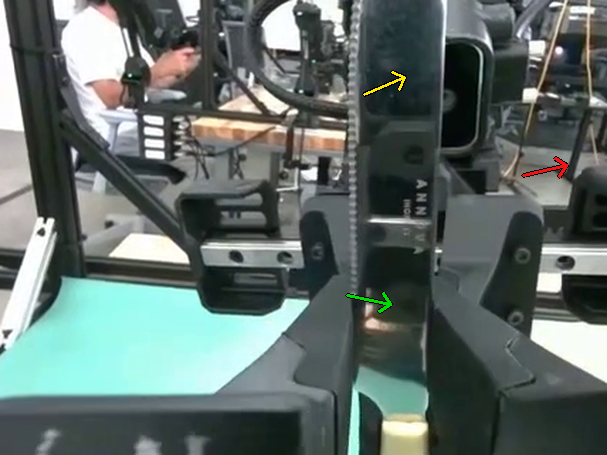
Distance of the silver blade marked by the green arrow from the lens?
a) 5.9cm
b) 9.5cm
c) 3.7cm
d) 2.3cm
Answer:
b
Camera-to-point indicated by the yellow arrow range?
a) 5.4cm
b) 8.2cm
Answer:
b
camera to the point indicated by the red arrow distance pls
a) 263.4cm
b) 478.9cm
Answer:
b
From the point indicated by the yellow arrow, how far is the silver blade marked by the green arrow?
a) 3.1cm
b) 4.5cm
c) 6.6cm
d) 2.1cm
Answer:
b
